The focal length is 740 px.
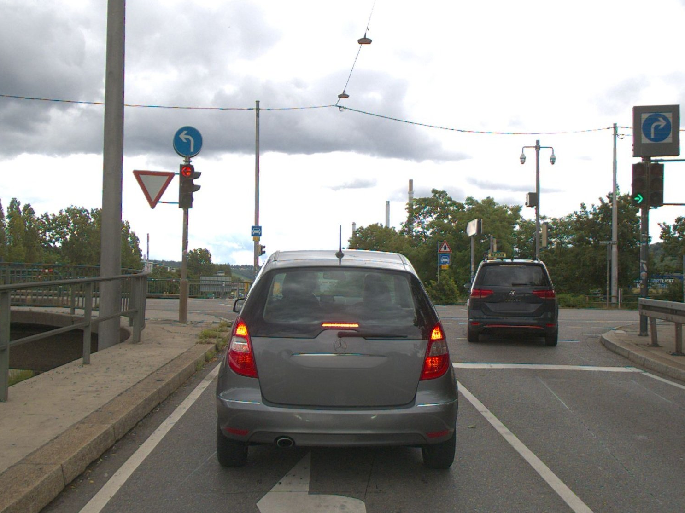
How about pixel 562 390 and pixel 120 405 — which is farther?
pixel 562 390

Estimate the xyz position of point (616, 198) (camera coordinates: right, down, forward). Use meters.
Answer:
(17.67, -3.54, 47.84)

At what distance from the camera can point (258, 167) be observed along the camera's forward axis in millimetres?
46450

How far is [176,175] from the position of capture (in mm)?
15190

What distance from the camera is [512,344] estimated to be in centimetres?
1414

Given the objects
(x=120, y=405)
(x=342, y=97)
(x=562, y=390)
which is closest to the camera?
(x=120, y=405)

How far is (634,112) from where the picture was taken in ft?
50.7

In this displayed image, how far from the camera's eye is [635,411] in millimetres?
7762

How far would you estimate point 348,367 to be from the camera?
511 cm

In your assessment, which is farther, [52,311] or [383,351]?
[52,311]

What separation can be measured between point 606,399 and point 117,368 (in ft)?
18.6

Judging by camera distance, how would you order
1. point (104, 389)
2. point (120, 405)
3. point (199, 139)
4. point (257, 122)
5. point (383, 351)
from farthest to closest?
point (257, 122) → point (199, 139) → point (104, 389) → point (120, 405) → point (383, 351)

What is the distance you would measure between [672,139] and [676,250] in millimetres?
39258

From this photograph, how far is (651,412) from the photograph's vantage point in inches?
307

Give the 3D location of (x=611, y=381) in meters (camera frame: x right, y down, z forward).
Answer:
(3.54, 1.58, 9.78)

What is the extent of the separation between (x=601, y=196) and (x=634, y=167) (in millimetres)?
37670

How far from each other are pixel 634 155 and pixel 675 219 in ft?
134

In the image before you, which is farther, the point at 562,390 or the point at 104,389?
the point at 562,390

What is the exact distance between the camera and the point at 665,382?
9832 mm

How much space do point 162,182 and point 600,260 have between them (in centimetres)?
3925

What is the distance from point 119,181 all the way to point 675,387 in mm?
8396

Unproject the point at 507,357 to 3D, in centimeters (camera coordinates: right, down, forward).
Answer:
(272, 158, 1224)

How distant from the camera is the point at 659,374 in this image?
1061 centimetres
